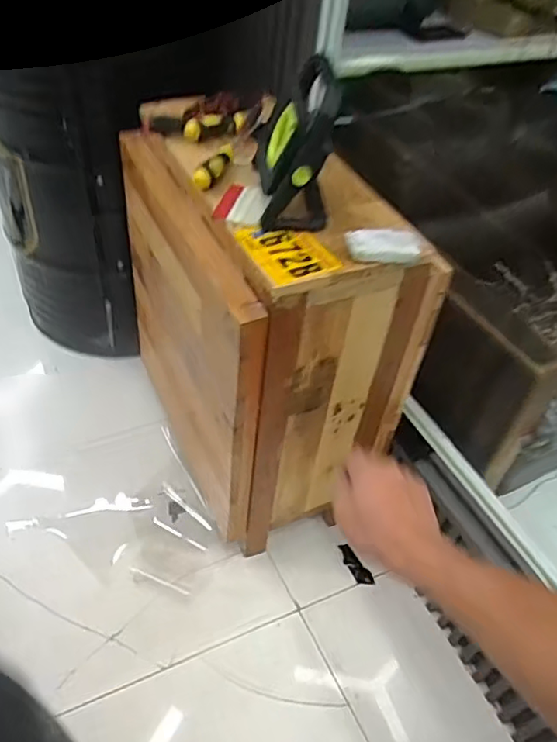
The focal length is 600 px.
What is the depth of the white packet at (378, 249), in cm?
85.3
